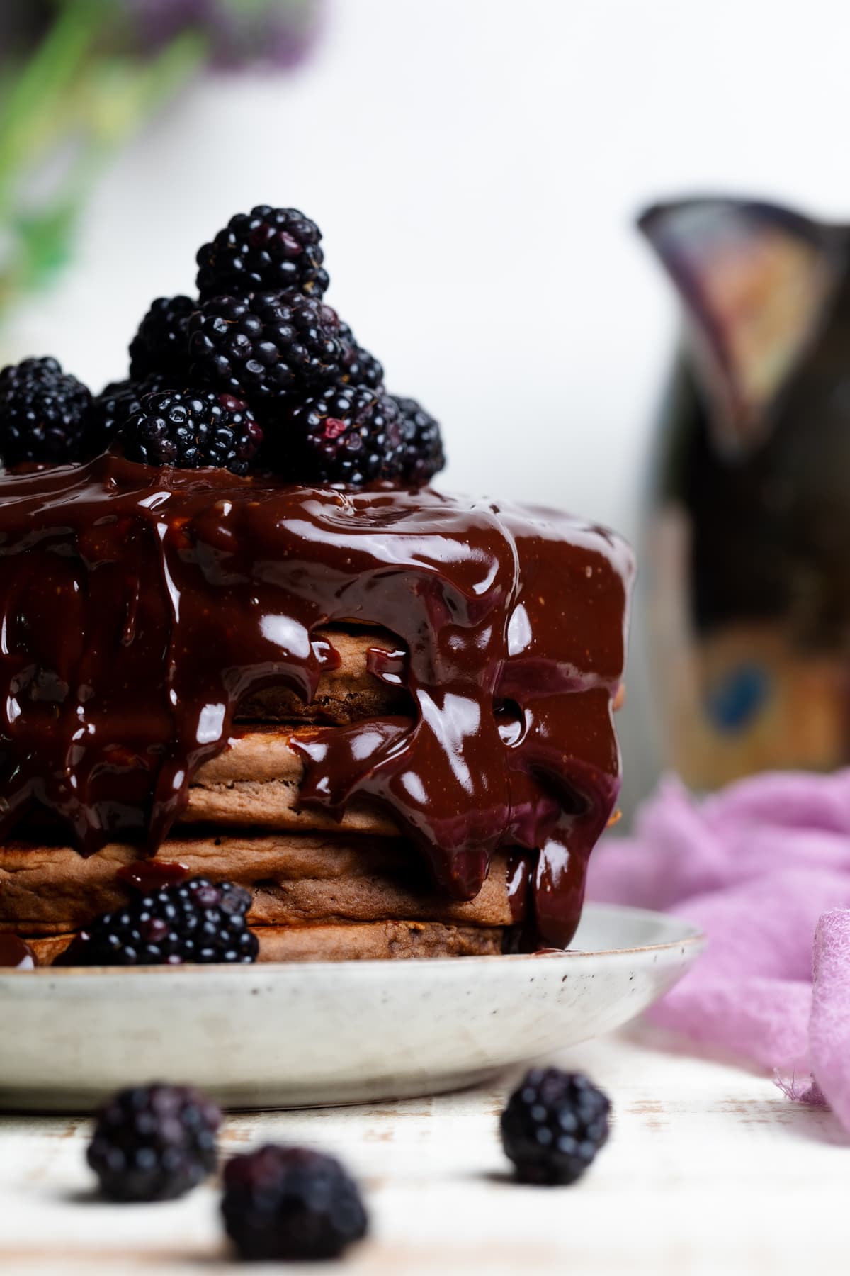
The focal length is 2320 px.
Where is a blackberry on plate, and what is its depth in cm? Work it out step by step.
Position in the image: (171, 929)
Edges: (61, 957), (245, 916)
Apparent span = sqrt((245 - 61)**2 + (957 - 916)**2) = 189 px
Real span ~ 2.7 cm
Distance = focal length * real span / apparent span = 2320 * 2.7 / 189 = 33.1 cm
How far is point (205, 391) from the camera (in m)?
0.37
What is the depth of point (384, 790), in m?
0.35
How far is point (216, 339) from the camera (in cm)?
36.7
